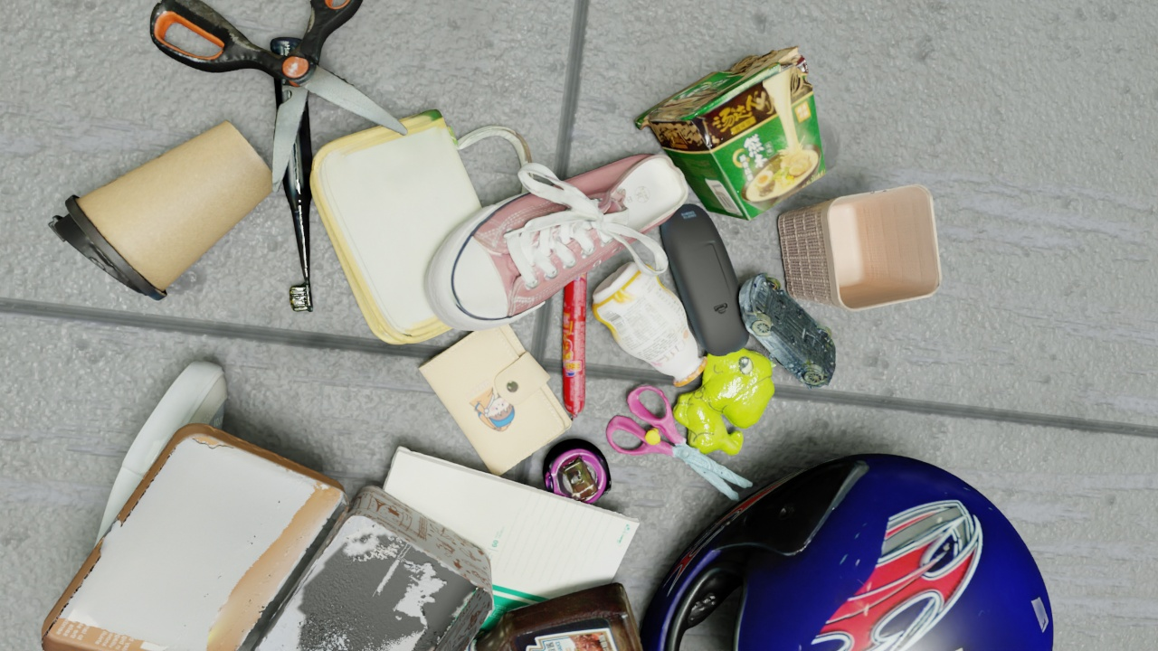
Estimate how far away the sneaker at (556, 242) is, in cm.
63.9
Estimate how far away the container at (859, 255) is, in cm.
69.7
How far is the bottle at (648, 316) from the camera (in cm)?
69.6
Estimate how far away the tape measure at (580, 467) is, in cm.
70.6
